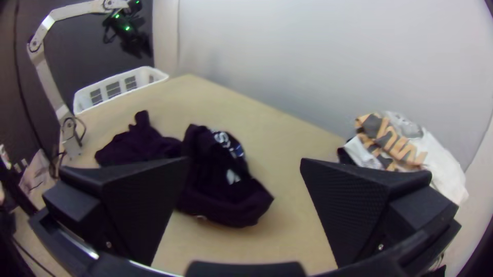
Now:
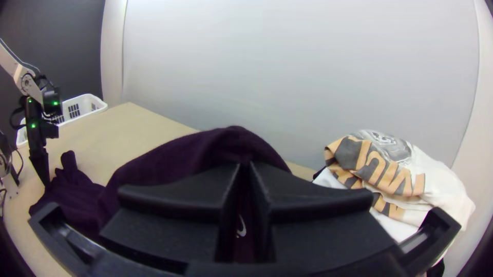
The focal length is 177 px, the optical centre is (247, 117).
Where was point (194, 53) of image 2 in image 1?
[253, 33]
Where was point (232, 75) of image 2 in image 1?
[287, 55]
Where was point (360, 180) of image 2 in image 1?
[379, 147]
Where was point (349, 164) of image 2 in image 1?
[372, 133]
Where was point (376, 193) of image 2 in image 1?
[389, 159]
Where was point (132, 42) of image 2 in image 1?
[188, 19]
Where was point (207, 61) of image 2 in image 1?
[265, 40]
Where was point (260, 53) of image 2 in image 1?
[311, 38]
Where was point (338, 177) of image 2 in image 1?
[364, 143]
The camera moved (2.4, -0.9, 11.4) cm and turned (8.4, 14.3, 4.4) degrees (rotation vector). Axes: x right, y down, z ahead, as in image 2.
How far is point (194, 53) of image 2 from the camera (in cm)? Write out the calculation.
Match in image 1: (253, 33)
Lens distortion: too large to triangulate
Depth ≈ 66.3 cm
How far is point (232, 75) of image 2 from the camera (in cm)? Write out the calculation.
Match in image 1: (287, 55)
Lens distortion: too large to triangulate
Depth ≈ 61.9 cm
